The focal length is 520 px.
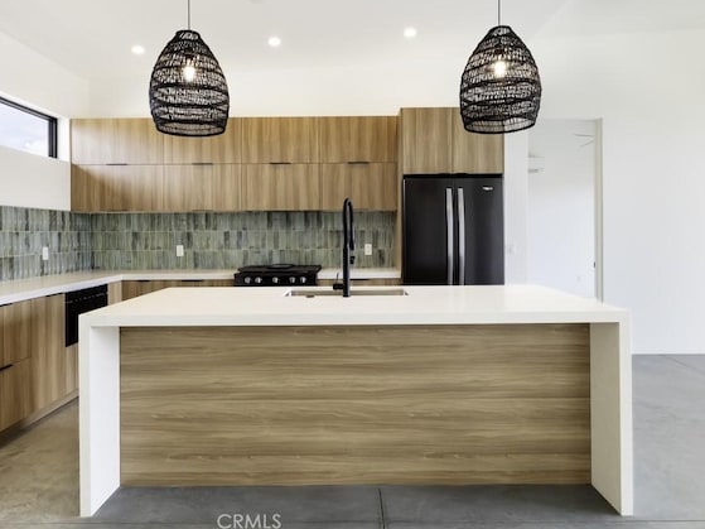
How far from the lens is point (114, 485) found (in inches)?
94.1

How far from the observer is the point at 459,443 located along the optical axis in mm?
2488

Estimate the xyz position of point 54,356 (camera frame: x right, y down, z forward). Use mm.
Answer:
(-2055, 636, 3588)

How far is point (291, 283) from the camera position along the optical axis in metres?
4.58

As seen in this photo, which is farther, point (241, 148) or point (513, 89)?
point (241, 148)

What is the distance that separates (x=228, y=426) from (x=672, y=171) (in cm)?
494

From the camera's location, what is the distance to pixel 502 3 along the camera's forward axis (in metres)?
3.89

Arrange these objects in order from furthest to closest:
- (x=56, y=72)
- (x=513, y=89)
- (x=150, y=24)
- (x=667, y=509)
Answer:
(x=56, y=72), (x=150, y=24), (x=513, y=89), (x=667, y=509)

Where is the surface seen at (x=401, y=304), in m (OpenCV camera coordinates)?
(0.22, 0.18, 2.39)

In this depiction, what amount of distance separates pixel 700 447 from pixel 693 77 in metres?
3.88

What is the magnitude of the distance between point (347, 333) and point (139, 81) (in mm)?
4002

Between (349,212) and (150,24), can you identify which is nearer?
(349,212)

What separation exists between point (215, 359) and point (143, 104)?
12.1 feet

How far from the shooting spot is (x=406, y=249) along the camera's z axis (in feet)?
14.9

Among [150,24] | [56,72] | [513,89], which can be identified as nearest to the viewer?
[513,89]

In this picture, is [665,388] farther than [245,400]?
Yes

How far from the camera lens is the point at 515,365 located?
2465mm

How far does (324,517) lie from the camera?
2.20 m

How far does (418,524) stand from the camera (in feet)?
7.03

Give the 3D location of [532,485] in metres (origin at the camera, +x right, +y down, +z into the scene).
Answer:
(0.84, 1.03, 2.47)

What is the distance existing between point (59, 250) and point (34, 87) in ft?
4.61

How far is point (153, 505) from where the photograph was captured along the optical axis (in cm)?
227

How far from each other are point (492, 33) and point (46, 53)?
3699mm
